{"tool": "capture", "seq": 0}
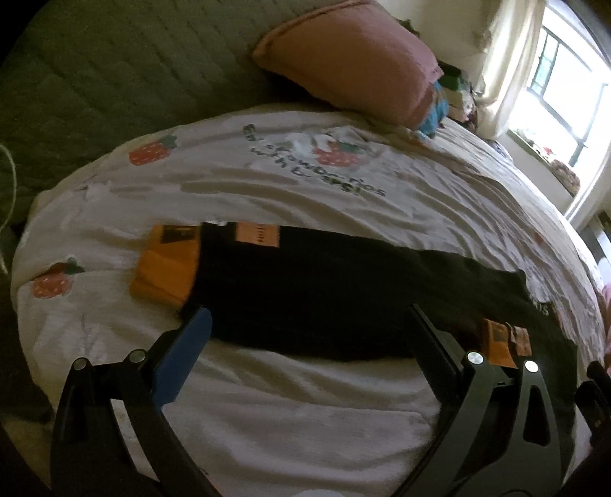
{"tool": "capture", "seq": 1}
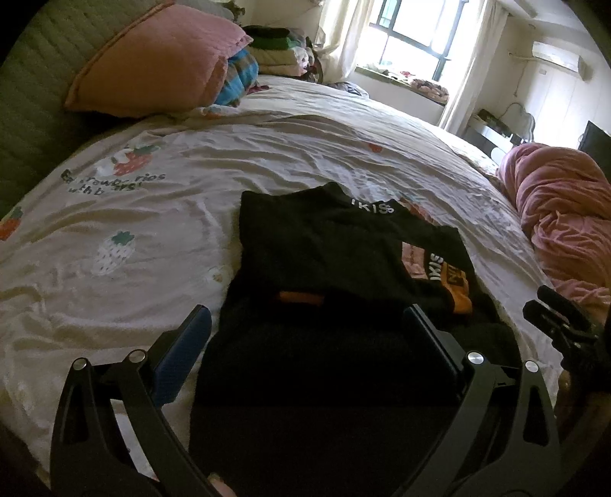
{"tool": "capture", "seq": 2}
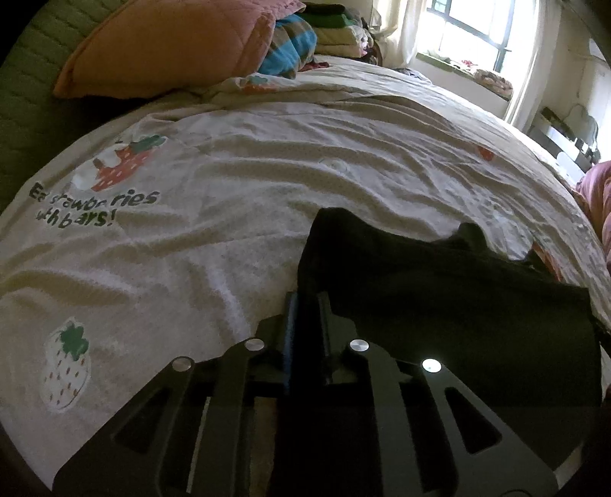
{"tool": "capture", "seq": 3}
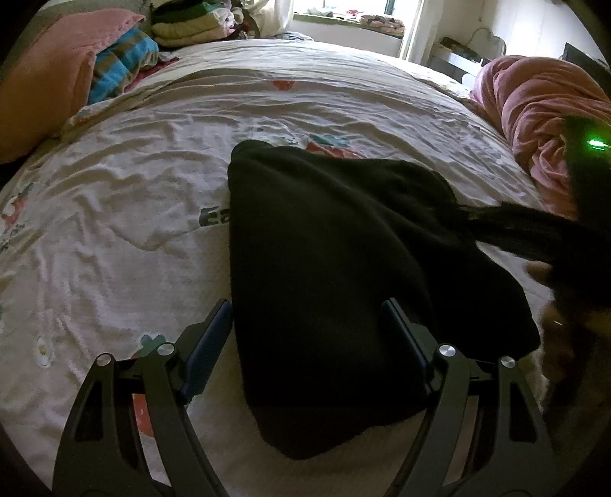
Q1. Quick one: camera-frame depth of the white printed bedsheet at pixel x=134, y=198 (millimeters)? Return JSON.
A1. {"estimate_mm": 204}

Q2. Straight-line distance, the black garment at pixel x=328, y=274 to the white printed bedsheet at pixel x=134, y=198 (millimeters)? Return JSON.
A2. {"estimate_mm": 223}

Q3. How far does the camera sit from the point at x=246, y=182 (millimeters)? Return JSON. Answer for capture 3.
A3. {"estimate_mm": 174}

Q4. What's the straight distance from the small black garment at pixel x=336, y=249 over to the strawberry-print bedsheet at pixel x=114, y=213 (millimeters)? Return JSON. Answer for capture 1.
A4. {"estimate_mm": 321}

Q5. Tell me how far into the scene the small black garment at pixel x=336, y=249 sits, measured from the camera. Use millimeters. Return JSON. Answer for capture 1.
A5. {"estimate_mm": 288}

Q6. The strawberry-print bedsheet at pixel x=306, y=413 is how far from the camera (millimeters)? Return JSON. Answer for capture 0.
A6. {"estimate_mm": 126}

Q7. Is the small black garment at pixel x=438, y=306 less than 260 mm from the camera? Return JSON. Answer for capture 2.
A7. {"estimate": true}

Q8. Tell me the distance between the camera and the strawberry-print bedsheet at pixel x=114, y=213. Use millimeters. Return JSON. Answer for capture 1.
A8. {"estimate_mm": 256}

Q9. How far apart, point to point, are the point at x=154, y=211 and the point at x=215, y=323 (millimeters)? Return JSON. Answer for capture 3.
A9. {"estimate_mm": 166}

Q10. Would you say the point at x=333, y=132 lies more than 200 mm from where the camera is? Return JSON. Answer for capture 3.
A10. {"estimate": true}

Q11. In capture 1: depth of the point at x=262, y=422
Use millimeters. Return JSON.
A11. {"estimate_mm": 136}

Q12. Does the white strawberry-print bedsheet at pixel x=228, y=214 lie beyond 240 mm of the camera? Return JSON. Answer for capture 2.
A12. {"estimate": false}

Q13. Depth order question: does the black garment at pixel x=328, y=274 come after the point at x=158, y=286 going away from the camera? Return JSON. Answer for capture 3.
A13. {"estimate": false}

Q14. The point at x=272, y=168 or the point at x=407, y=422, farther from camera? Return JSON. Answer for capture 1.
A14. {"estimate": "point at x=272, y=168"}

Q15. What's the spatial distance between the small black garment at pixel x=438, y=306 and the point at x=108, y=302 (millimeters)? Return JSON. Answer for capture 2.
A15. {"estimate_mm": 220}

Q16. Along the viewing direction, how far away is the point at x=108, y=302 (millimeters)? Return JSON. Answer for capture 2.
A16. {"estimate_mm": 115}

